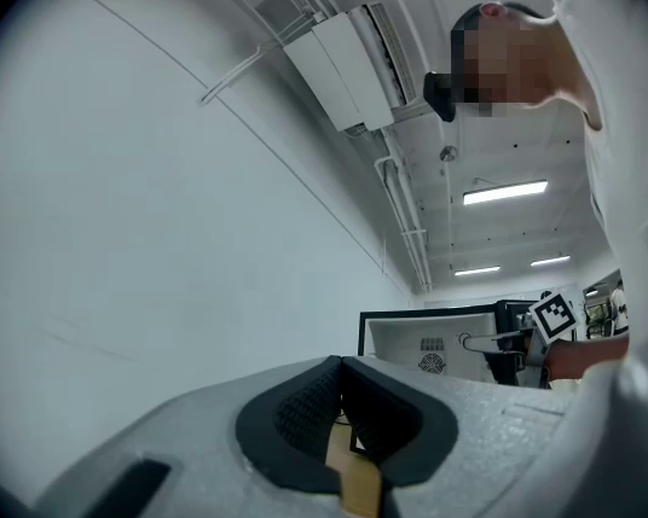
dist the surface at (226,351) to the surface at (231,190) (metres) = 0.71
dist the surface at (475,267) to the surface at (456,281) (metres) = 0.73
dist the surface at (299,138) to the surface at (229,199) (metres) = 0.87
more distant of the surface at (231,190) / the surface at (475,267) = surface at (475,267)
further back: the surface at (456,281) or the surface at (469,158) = surface at (456,281)
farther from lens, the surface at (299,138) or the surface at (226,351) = surface at (299,138)
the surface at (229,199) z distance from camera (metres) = 0.78
